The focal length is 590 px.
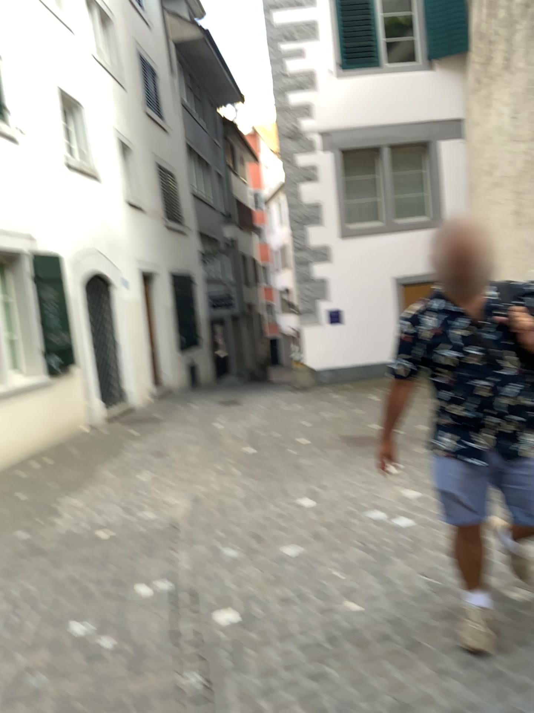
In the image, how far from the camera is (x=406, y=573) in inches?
118

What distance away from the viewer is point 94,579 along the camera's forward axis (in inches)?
139

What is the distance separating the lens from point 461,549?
302 cm

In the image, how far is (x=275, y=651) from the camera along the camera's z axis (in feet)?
8.22

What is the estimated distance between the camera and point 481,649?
2262 millimetres

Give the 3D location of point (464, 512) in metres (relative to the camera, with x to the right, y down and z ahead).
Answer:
(0.76, 0.63, 2.26)

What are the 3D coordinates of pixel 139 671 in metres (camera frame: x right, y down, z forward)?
(-0.54, 1.36, 2.50)

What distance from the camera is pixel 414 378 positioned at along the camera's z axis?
2.41 metres

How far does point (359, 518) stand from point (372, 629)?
4.34 ft

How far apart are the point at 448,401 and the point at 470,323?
31 centimetres

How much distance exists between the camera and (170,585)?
336 cm

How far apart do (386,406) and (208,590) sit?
151 cm

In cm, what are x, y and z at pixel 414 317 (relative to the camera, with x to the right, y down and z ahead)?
(59, -12, 237)

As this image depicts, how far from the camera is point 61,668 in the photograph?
8.46 ft

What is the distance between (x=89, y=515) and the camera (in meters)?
4.83

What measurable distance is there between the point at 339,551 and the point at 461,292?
1794 mm
